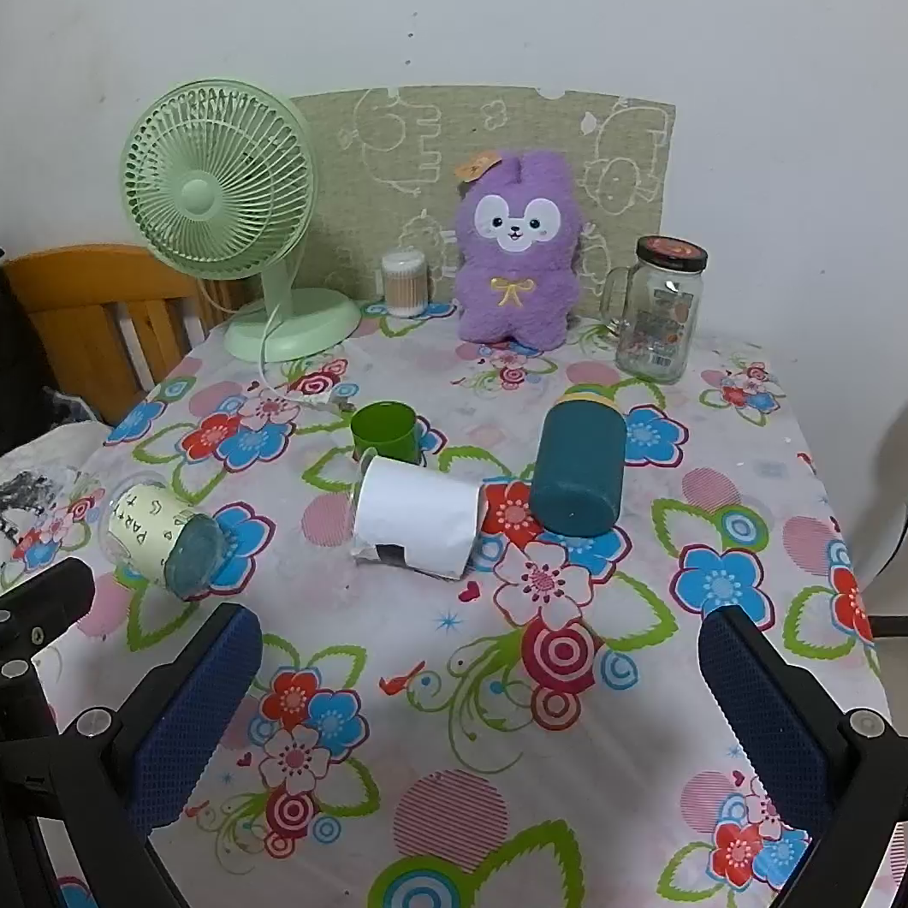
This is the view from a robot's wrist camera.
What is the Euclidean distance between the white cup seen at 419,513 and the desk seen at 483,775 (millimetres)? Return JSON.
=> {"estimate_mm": 158}
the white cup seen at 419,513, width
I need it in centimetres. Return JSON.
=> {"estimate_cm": 7.7}
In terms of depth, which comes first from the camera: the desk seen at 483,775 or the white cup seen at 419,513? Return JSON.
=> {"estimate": "desk"}
